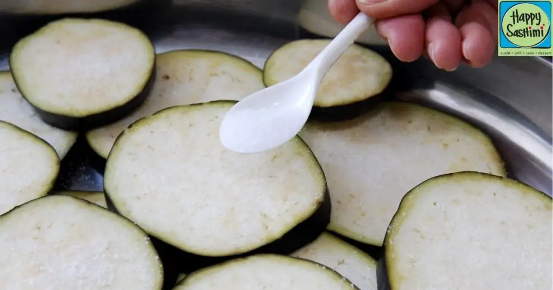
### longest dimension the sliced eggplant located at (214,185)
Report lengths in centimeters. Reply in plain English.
Estimated 8.2 cm.

